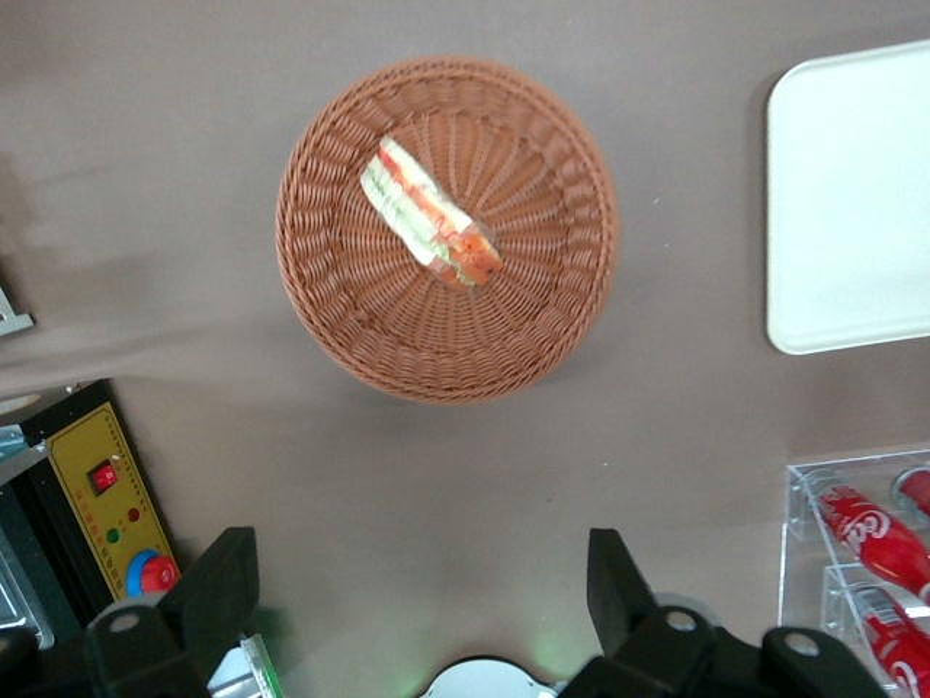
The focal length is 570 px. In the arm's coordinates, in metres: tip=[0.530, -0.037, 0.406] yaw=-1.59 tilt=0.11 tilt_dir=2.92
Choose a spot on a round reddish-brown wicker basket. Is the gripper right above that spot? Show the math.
Round reddish-brown wicker basket: at (509, 151)
Where the gripper would land: (462, 298)
Error right in the image ≈ 0.042 m
Error up in the image ≈ 0.134 m
Image right, in the arm's axes = (cos(yaw), sin(yaw)) = (cos(-1.59), sin(-1.59)) = (-0.019, -1.000)
Image up, in the arm's axes = (-sin(yaw), cos(yaw)) = (1.000, -0.019)
Move = error right × image right + error up × image up = 0.042 × (-0.019, -1.000) + 0.134 × (1.000, -0.019) = (0.133, -0.045) m
New position = tip + move = (0.530, -0.037) + (0.133, -0.045) = (0.663, -0.082) m
Length of the move = √(0.133² + (-0.045)²) = 0.140 m
Lined up (within 0.02 m)? 0.140 ≥ 0.02, so no
